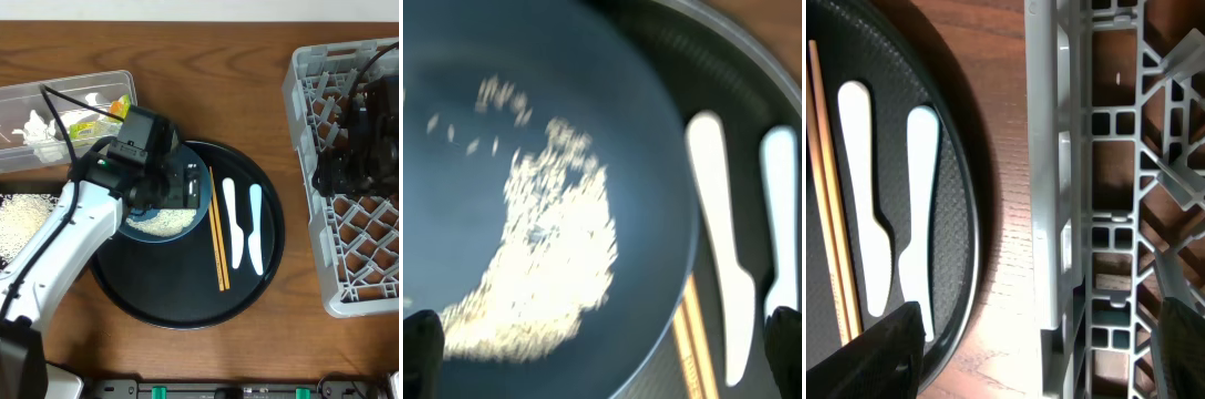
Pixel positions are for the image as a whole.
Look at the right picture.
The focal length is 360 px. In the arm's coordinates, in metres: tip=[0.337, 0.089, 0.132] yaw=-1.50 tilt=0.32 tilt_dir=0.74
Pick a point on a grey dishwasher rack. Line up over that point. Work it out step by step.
Grey dishwasher rack: at (1052, 166)
Where the gripper would land: (1059, 272)
Error right in the picture ~ -0.002 m
Error up in the picture ~ 0.039 m
Picture right, in the arm's axes = (cos(yaw), sin(yaw)) = (cos(-1.50), sin(-1.50)) = (0.071, -0.997)
Picture up, in the arm's axes = (-sin(yaw), cos(yaw)) = (0.997, 0.071)
Move = error right * picture right + error up * picture up = -0.002 * (0.071, -0.997) + 0.039 * (0.997, 0.071) = (0.039, 0.005) m
Target = tip + move = (0.337, 0.089) + (0.039, 0.005) = (0.376, 0.094) m
Distance to move = sqrt(0.039**2 + 0.005**2) = 0.039 m
Lined up before the move (within 0.02 m)? 0.039 >= 0.02, so no
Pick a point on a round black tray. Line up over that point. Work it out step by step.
Round black tray: at (963, 222)
Where the gripper would land: (1059, 272)
Error right in the picture ~ -0.080 m
Error up in the picture ~ -0.008 m (measured parallel to the ground, though from here the point appears above the landing spot)
Picture right, in the arm's axes = (cos(yaw), sin(yaw)) = (cos(-1.50), sin(-1.50)) = (0.071, -0.997)
Picture up, in the arm's axes = (-sin(yaw), cos(yaw)) = (0.997, 0.071)
Move = error right * picture right + error up * picture up = -0.080 * (0.071, -0.997) + (-0.008) * (0.997, 0.071) = (-0.014, 0.079) m
Target = tip + move = (0.337, 0.089) + (-0.014, 0.079) = (0.323, 0.168) m
Distance to move = sqrt((-0.014)**2 + 0.079**2) = 0.080 m
Lined up before the move (within 0.02 m)? 0.080 >= 0.02, so no
